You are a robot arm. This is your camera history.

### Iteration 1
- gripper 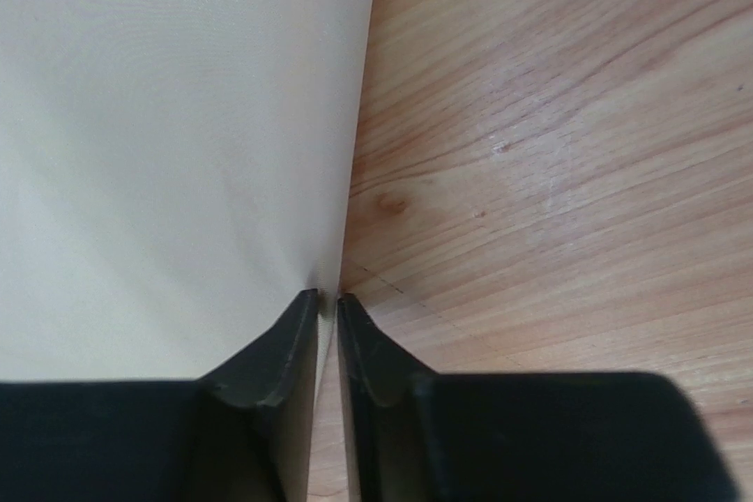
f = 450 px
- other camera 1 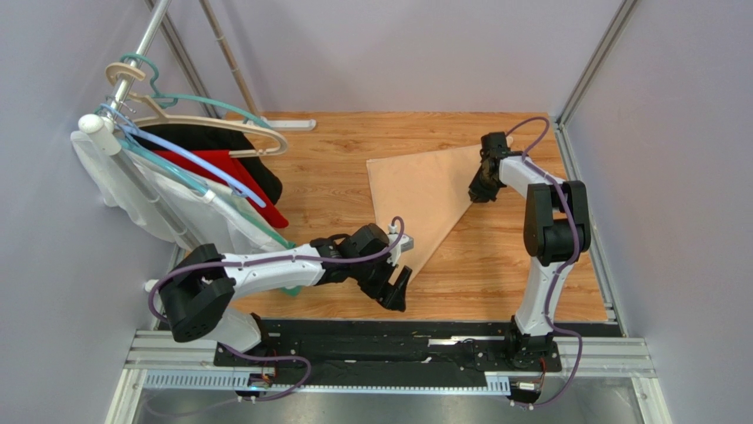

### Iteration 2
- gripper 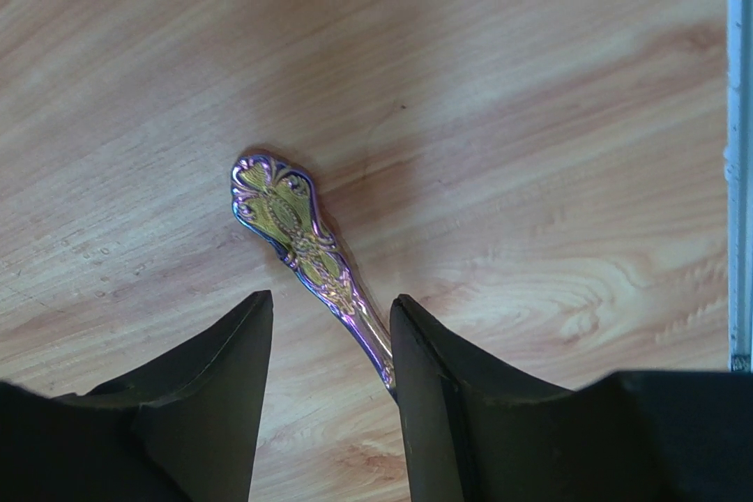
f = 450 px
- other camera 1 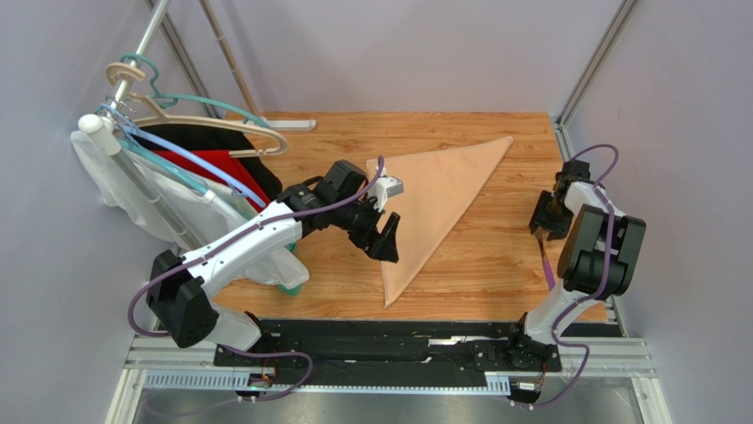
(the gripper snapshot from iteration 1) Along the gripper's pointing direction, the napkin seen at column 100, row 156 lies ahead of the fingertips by 0.030m.
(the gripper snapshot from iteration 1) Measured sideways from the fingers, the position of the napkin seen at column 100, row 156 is 0.072m left.
